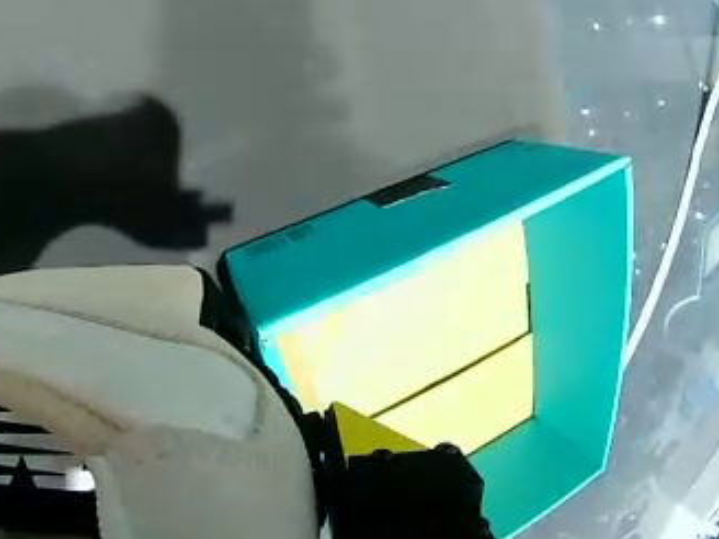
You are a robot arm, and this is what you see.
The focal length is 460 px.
**Question:** The spot at pixel x=18, y=152: more than 50 centimeters from the lens or not?
**Answer:** nope

**Question:** how far between the spot at pixel x=606, y=79 and the spot at pixel x=139, y=218
I need it in centimetres. Reply in plain English.
**Answer:** I get 50.9 centimeters.

**Question:** Camera-wise, the spot at pixel x=301, y=316 or the spot at pixel x=606, y=79, which is closer? Reply in plain English.
**Answer:** The closer one is the spot at pixel x=301, y=316.

**Question:** Depth estimate for the spot at pixel x=292, y=178, please. I need it in centimetres. Reply in plain English.
**Answer:** About 35.8 centimeters.

**Question:** What's the depth of the spot at pixel x=36, y=169 in this frame (centimetres)? Reply in plain English.
**Answer:** Roughly 27.9 centimeters.

**Question:** How far are the spot at pixel x=18, y=152 and the spot at pixel x=301, y=316 from each other (centimetres)? Reply in plain English.
**Answer:** Looks like 24.7 centimeters.

**Question:** At what distance from the camera does the spot at pixel x=139, y=218 appear (centimetres)? Reply in plain English.
**Answer:** I'd estimate 32.3 centimeters.

**Question:** Estimate the camera's range to the spot at pixel x=244, y=224. I need it in centimetres. Reply in plain English.
**Answer:** 35.6 centimeters, roughly.

